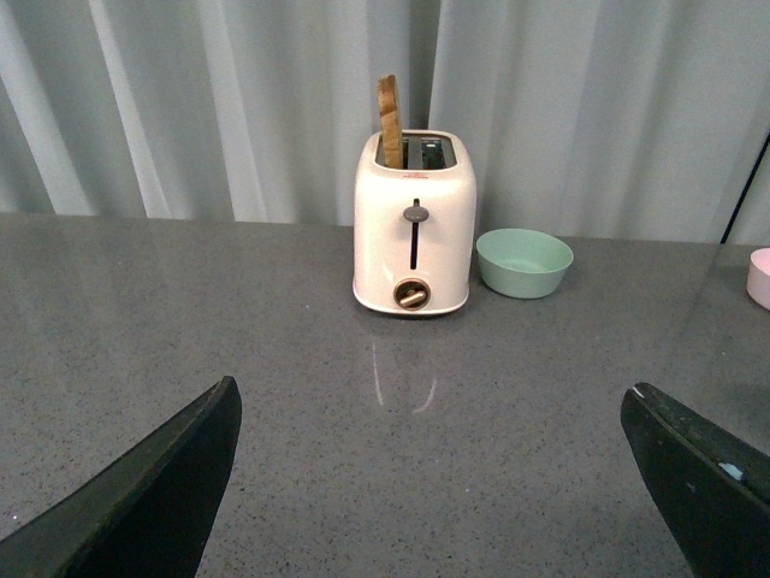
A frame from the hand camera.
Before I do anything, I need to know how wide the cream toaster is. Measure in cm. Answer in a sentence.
To fit around the cream toaster, the fingers should spread 12.5cm.

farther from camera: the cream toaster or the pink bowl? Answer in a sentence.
Checking the cream toaster against the pink bowl, the farther from the camera turns out to be the pink bowl.

